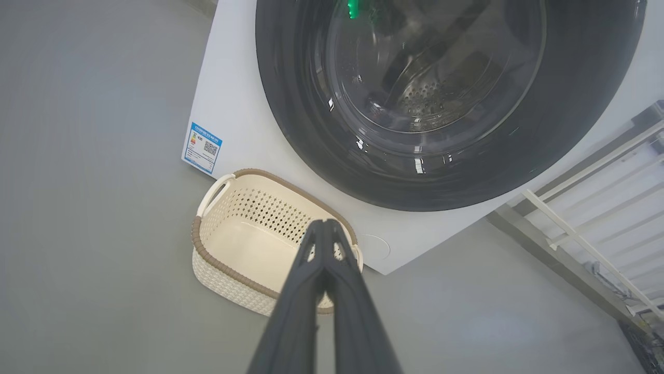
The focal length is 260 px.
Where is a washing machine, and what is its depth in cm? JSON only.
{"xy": [418, 105], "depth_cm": 40.8}
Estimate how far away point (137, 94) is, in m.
0.602
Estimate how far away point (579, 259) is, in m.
1.334
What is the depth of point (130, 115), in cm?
55.7
